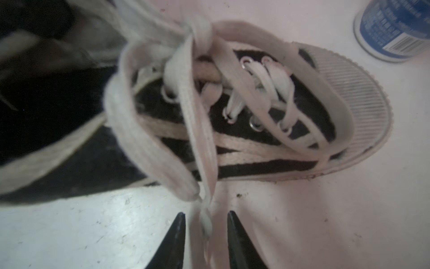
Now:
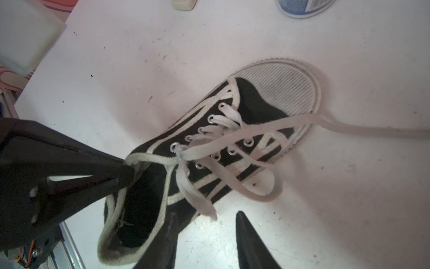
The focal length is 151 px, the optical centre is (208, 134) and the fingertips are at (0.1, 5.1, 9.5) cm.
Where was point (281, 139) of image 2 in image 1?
[323, 155]
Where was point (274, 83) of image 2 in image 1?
[344, 85]
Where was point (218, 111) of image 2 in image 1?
[259, 61]
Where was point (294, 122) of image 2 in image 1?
[346, 145]
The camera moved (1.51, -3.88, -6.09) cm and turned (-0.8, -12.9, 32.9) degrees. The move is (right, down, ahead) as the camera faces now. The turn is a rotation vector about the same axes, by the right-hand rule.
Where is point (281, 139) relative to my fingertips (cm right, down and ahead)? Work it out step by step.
In image 1: (323, 155)
Lens distortion: small
Corrected for the turn = (323, 155) rotated by (0.8, 12.9, -32.9) degrees = (378, 65)
Shift in x = 378 − 281 = 97 px
Pixels from centre = 378 − 208 = 170 px
Depth = (focal length × move right − pixels from centre × move ahead) ÷ shift = (151 × 1.51 − 170 × (-6.09)) ÷ 97 = (228.01 − (-1035.3)) ÷ 97 = 1263.31 ÷ 97 = 13.0 cm
Right of the camera = (x − centre x) × depth ÷ focal length = (281 − 208) × 13.0 ÷ 151 = 6.3 cm
Down from the camera = (y − centre y) × depth ÷ focal length = (139 − 134) × 13.0 ÷ 151 = 0.4 cm
From the fingertips = (right, down, depth) − fingertips = (6.3, 0.4, 13.0) − (0.1, 5.1, 9.5) = (6.2, -4.7, 3.5) cm
If I closed now, would that point be between the fingertips? no
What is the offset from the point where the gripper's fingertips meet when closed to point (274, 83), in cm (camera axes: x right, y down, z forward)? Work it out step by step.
In image 1: (344, 85)
Lens distortion: small
Corrected for the turn = (344, 85) rotated by (0.8, 12.9, -32.9) degrees = (353, -23)
Shift in y = -23 − 83 = -106 px
Pixels from centre = -23 − 134 = -157 px
Depth = (focal length × move down − pixels from centre × move ahead) ÷ shift = (151 × (-3.88) − (-157) × (-6.09)) ÷ (-106) = (-585.88 − 956.13) ÷ (-106) = -1542.01 ÷ (-106) = 14.5 cm
Right of the camera ≈ 6.3 cm
Down from the camera ≈ -4.6 cm
From the fingertips = (right, down, depth) − fingertips = (6.3, -4.6, 14.5) − (0.1, 5.1, 9.5) = (6.2, -9.7, 5.0) cm
If I closed now, would that point be between the fingertips? no
